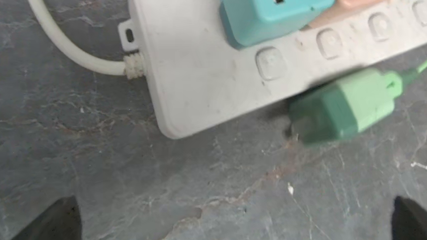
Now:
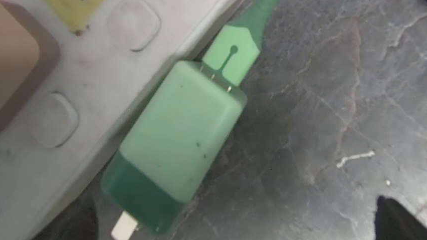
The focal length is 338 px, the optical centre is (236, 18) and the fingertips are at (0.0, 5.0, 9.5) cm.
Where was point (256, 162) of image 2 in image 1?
[374, 139]
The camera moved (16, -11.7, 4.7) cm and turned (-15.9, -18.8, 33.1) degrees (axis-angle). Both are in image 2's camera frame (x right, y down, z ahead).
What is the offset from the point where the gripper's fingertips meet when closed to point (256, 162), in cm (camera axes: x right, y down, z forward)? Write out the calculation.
In image 1: (374, 139)
Lens distortion: small
With the camera's turn undone = (374, 139) rotated by (15.9, 18.8, -33.1) degrees = (547, -88)
Disparity in x = 547 - 256 = 291 px
Pixels from centre = 547 - 236 = 311 px
Depth = (focal length * move right - pixels from centre * move ahead) / disparity = (338 * 16 - 311 * 4.7) / 291 = (5408 - 1461.7) / 291 = 3946.3 / 291 = 13.6 cm
Right of the camera ~ 0.8 cm
Down from the camera ~ 5.4 cm
From the fingertips = (right, down, depth) - fingertips = (0.8, 5.4, 13.6) - (0.0, 5.0, 9.5) = (0.8, 0.4, 4.1) cm
Would closing now pinch that exact spot? no
